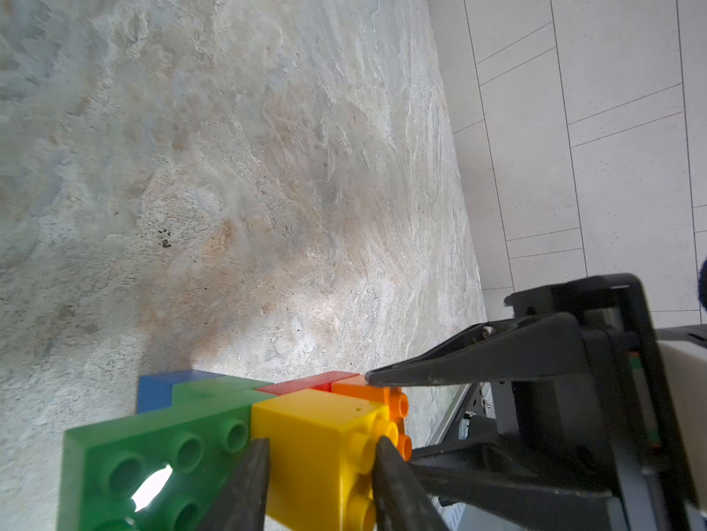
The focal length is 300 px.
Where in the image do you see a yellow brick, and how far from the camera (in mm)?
(313, 428), 77 mm

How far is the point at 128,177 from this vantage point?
157 mm

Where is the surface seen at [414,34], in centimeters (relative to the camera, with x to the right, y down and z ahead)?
(9.6, -35.4, 52.2)

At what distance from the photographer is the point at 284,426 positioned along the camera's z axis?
0.082 metres

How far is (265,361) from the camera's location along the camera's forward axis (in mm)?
216

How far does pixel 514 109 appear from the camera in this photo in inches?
24.08

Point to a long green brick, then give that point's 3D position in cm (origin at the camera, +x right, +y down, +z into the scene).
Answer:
(152,456), at (-5.1, 4.5, 6.8)

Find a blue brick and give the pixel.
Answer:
(156, 389)

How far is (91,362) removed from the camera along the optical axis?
0.133 m

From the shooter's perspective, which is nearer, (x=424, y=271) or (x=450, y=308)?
(x=424, y=271)

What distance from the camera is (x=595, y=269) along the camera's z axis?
618 millimetres

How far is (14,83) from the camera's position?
0.409ft

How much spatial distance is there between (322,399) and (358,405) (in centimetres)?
1.3

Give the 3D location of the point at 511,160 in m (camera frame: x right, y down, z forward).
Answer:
(0.303, -0.190, 0.634)

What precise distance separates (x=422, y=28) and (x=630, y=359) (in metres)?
0.601

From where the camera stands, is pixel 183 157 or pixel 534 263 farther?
pixel 534 263

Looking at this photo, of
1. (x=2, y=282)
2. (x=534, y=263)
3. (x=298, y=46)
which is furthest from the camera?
(x=534, y=263)

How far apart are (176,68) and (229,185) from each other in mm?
75

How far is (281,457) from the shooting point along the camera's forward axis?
8.1cm

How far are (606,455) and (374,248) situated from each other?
10.29 inches
